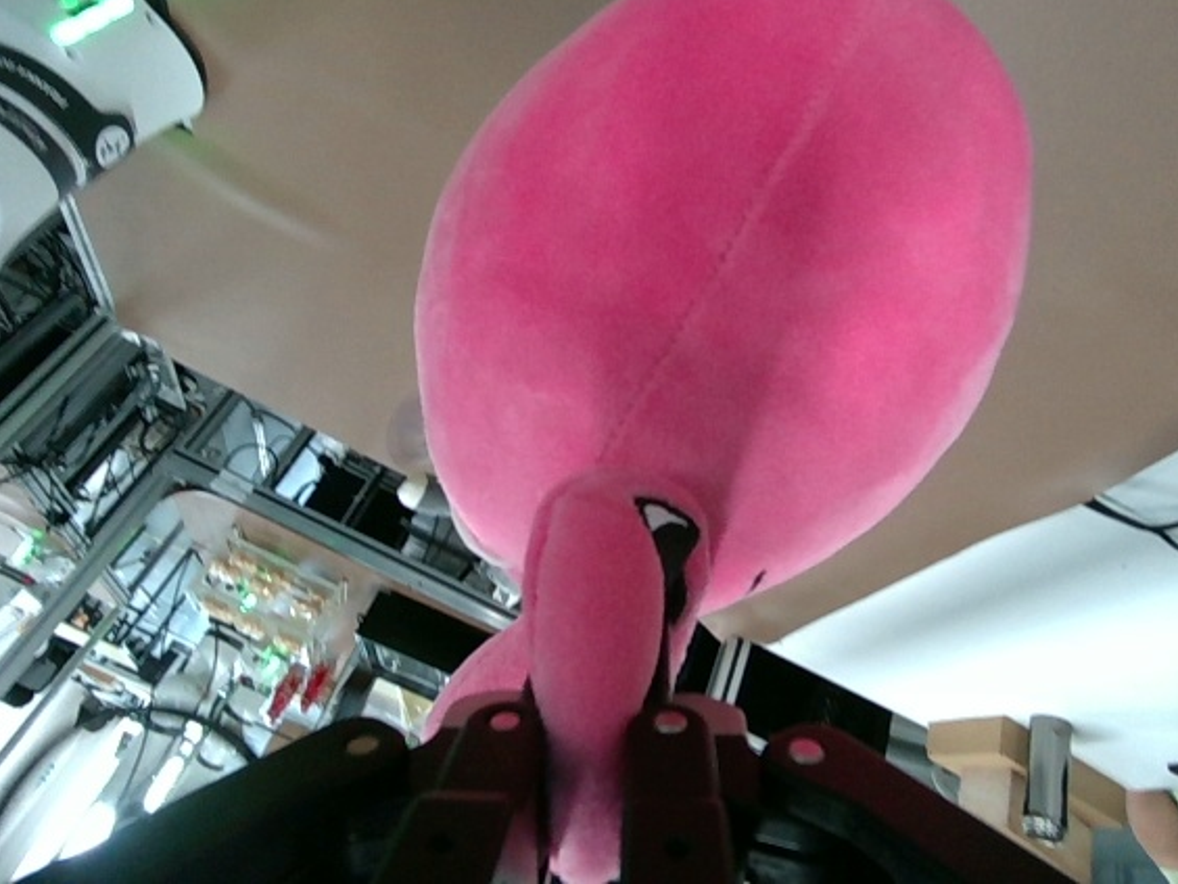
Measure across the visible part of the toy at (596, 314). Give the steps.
Real size: about 12.7 cm
Edge pixels: (444, 194), (867, 528)
Size in the image = sqrt((867 - 444)^2 + (528 - 194)^2) = 539 px
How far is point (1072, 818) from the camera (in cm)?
135.8
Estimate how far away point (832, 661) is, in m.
1.393
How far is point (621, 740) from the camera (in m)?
0.120
